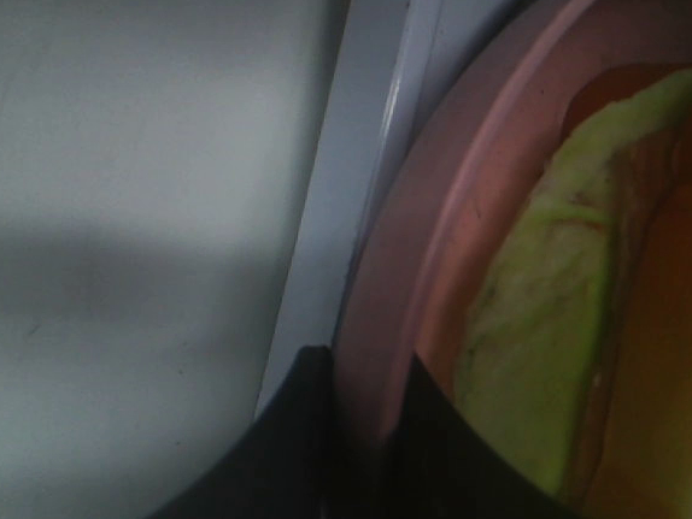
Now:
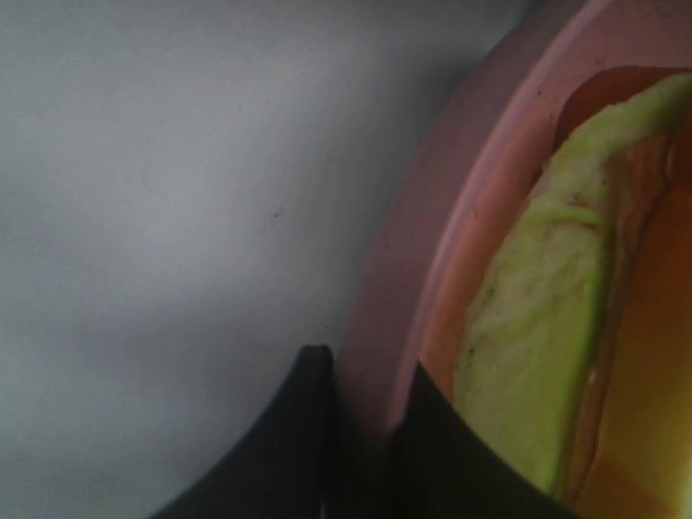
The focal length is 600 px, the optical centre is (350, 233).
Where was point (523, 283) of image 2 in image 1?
moved
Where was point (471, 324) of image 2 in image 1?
moved
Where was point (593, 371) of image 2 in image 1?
moved
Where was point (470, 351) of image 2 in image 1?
moved
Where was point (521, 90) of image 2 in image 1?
moved
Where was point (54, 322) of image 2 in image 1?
out of view
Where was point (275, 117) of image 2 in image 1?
out of view
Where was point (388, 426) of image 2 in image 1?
on the gripper
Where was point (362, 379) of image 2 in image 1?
on the gripper
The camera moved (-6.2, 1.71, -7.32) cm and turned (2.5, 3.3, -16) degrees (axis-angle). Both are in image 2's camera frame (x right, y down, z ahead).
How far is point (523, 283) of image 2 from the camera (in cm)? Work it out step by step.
In image 1: it moved, so can't triangulate
Depth by eye ~ 12.3 cm
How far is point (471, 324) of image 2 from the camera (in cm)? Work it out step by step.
In image 1: it moved, so can't triangulate
Depth by eye ~ 12.4 cm
